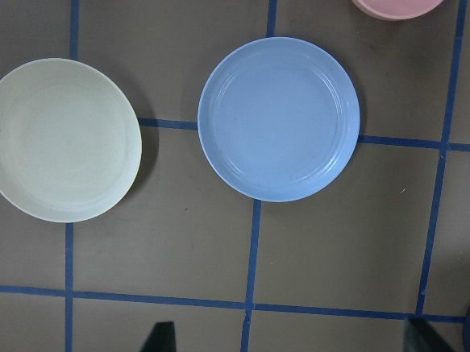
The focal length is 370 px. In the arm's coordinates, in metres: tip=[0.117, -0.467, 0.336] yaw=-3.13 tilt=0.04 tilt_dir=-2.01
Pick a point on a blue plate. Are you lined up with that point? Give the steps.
Blue plate: at (280, 118)
Spot straight below the gripper: (264, 217)
Gap right in the image ≈ 0.021 m
Gap up in the image ≈ 0.129 m
Image right, in the arm's axes = (cos(yaw), sin(yaw)) = (cos(-3.13), sin(-3.13)) = (-1.000, -0.012)
Image up, in the arm's axes = (-sin(yaw), cos(yaw)) = (0.012, -1.000)
Move = gap right * image right + gap up * image up = 0.021 * (-1.000, -0.012) + 0.129 * (0.012, -1.000) = (-0.019, -0.129) m
New position = tip + move = (0.117, -0.467) + (-0.019, -0.129) = (0.098, -0.596) m
Distance to move = sqrt((-0.019)^2 + (-0.129)^2) = 0.130 m
Lined up (within 0.02 m)? 0.130 >= 0.02, so no
